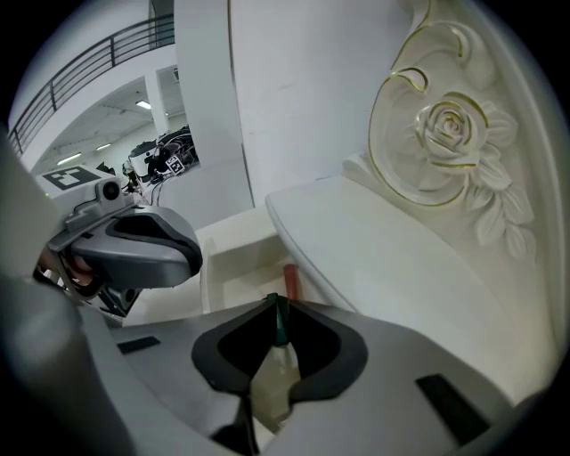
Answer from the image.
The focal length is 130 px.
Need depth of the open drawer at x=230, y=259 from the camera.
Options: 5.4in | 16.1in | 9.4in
5.4in
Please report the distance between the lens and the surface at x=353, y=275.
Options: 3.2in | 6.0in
3.2in
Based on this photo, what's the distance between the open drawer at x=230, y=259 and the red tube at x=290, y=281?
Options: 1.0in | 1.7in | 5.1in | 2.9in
2.9in
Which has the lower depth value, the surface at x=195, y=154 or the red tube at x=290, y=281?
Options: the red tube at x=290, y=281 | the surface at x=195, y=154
the red tube at x=290, y=281
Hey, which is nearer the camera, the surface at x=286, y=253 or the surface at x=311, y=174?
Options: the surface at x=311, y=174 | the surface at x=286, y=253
the surface at x=286, y=253
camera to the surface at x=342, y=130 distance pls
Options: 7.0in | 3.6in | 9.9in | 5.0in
7.0in
